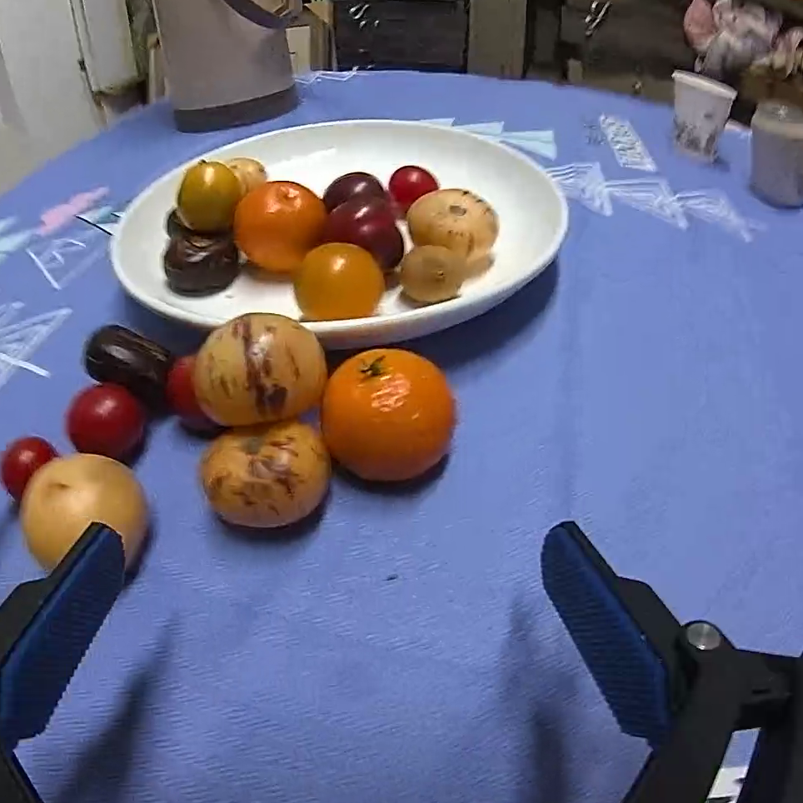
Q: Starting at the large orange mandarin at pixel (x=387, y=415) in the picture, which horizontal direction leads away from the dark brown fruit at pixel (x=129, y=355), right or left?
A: right
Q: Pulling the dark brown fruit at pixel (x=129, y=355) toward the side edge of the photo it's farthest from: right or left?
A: right
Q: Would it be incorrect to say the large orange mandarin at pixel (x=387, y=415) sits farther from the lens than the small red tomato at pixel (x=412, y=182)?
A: yes
